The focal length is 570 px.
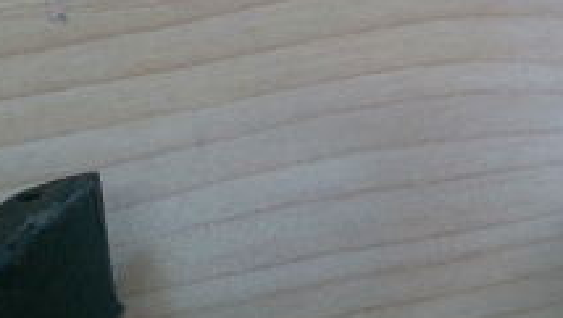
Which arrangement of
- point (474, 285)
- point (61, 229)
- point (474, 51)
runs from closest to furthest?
point (61, 229) < point (474, 285) < point (474, 51)

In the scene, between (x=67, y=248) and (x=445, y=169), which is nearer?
(x=67, y=248)

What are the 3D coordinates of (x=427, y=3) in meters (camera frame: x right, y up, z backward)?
(0.034, 0.036, -0.131)

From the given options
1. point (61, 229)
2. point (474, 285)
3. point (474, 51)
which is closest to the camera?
point (61, 229)

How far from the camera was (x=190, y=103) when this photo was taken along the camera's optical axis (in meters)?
0.12

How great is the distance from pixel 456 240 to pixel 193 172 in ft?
0.17

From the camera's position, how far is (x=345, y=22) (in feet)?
0.43

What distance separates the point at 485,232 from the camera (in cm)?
10.5

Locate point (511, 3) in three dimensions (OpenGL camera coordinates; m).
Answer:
(0.054, 0.036, -0.130)

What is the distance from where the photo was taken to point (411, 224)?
0.11 m

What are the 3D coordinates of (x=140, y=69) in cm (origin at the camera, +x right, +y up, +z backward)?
(-3.0, 1.9, -12.6)

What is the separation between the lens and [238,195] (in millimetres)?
112

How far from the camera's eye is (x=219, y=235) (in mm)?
108

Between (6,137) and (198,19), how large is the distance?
0.155 ft

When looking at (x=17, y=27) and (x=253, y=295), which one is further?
(x=17, y=27)

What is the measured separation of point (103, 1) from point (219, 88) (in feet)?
0.12

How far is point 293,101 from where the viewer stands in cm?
12.1

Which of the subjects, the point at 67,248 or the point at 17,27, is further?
the point at 17,27

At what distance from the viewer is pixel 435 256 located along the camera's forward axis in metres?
0.10

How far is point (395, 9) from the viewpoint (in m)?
0.13

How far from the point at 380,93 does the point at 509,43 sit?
0.107ft

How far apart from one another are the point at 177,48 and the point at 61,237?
0.06 m
